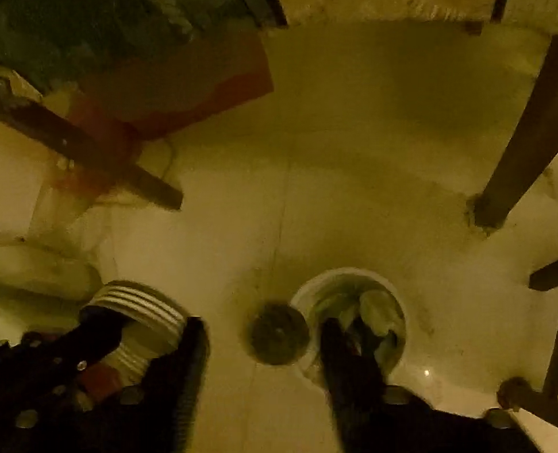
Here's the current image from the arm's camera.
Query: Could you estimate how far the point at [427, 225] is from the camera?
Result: 59.7 centimeters
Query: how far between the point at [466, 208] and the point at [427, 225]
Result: 8.4 centimeters
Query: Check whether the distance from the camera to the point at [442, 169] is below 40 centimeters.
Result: No
